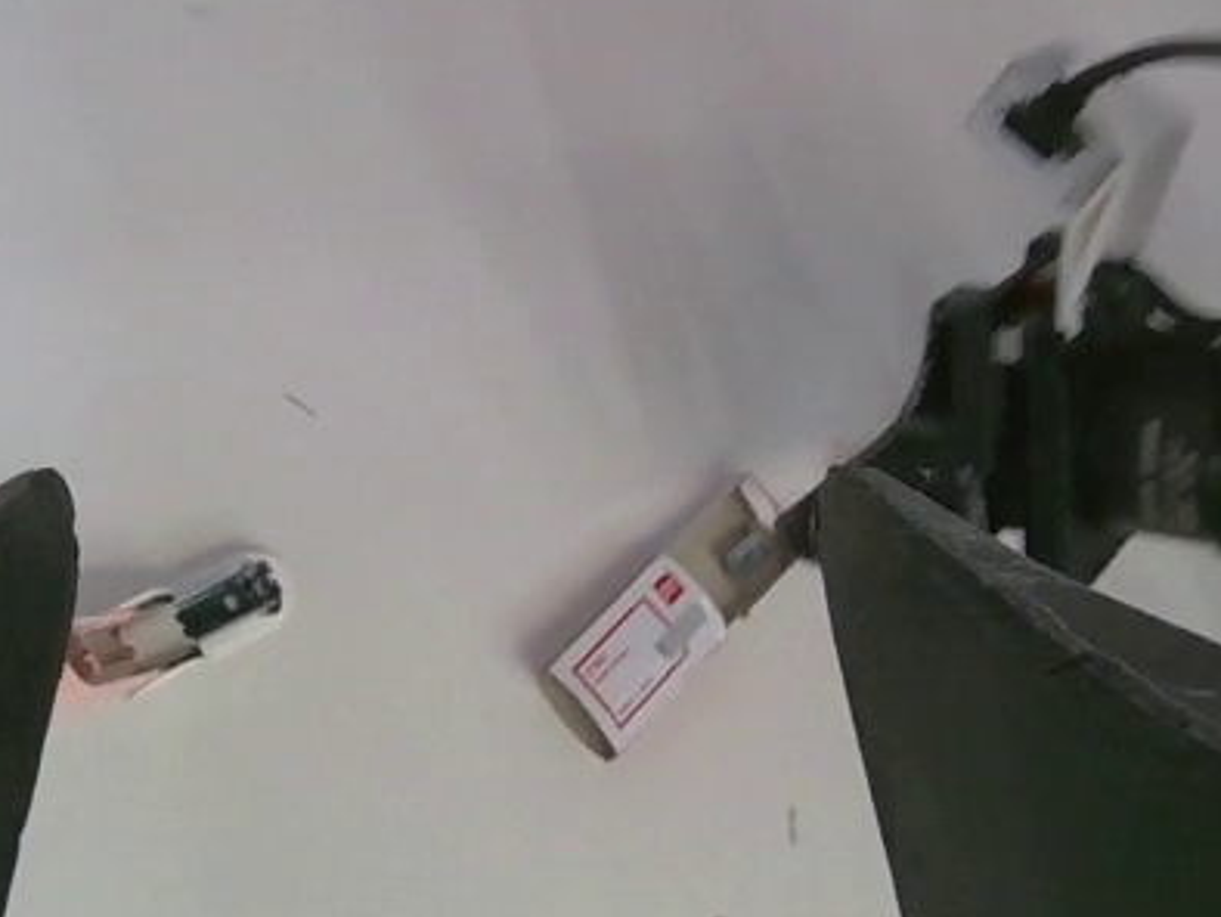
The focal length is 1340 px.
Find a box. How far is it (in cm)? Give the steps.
Location: (652, 639)
Edge pixels: (633, 576), (712, 651)
Span in pixels = √((712 - 633)² + (651 - 576)²) = 109 px
Physical span ≈ 3.9 cm
Distance from the camera = focal length × physical span / span in pixels = 1340 × 3.9 / 109 = 47.9 cm
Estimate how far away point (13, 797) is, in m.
0.127
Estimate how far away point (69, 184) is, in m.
0.486
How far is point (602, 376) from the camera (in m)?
0.531
